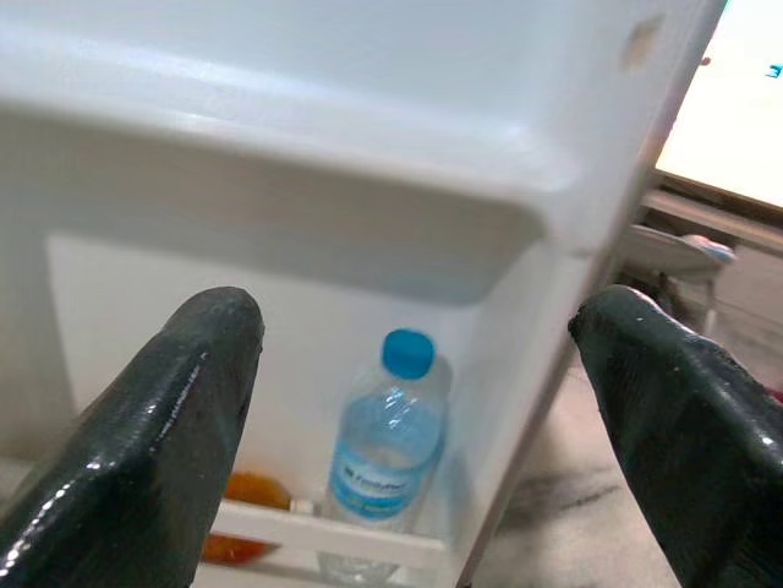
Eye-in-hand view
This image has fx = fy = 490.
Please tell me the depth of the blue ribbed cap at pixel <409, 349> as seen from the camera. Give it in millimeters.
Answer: Approx. 264mm
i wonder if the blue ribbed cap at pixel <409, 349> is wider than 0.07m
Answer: No
